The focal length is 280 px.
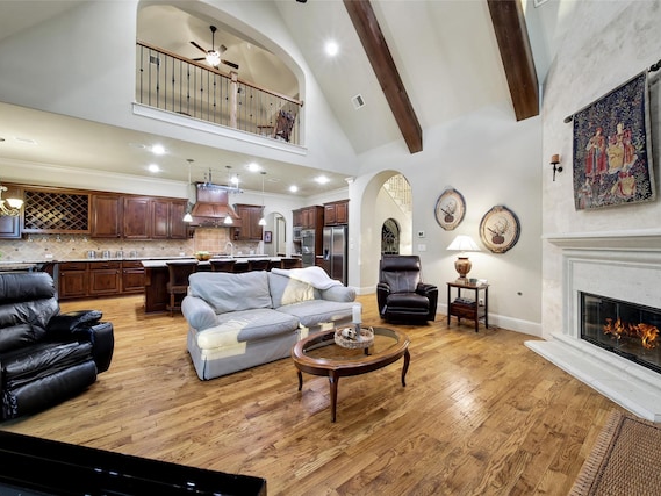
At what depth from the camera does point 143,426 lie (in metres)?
1.85

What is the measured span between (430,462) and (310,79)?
6231 millimetres

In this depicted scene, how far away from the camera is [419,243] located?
5156 millimetres

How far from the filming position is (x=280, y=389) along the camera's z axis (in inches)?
90.6

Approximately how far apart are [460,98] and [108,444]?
561 cm

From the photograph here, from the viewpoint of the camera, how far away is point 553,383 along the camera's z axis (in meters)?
2.44

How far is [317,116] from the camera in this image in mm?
5722

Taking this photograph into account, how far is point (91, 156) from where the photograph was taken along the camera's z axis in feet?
16.0

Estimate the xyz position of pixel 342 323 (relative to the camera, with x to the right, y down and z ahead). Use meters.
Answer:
(0.14, 0.93, 3.40)

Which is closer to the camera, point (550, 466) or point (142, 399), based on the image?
point (550, 466)

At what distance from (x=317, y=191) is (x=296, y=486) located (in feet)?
24.0

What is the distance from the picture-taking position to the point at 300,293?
3.61 meters

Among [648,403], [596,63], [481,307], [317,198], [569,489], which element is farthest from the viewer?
[317,198]

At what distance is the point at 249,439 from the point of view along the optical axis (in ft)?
5.71

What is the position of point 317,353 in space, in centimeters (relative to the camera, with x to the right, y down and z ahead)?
(-11, 94, 244)

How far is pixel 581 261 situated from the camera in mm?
3002

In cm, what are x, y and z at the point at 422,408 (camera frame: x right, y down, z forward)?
(69, 121, 207)

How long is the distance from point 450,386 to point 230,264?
4277 millimetres

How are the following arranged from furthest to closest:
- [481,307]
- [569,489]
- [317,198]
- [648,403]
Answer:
1. [317,198]
2. [481,307]
3. [648,403]
4. [569,489]

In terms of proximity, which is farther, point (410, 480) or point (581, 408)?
point (581, 408)

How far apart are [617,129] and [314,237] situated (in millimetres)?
6101

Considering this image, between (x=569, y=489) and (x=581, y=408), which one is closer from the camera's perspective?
(x=569, y=489)

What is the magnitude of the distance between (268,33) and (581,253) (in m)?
5.88
